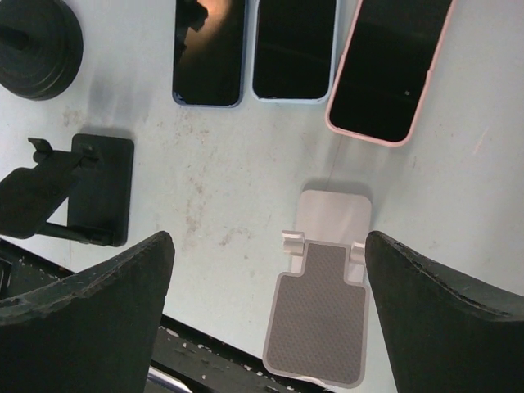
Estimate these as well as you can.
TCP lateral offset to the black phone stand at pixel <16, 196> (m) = 0.203 left
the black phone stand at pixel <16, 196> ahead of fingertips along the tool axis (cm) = 9.8
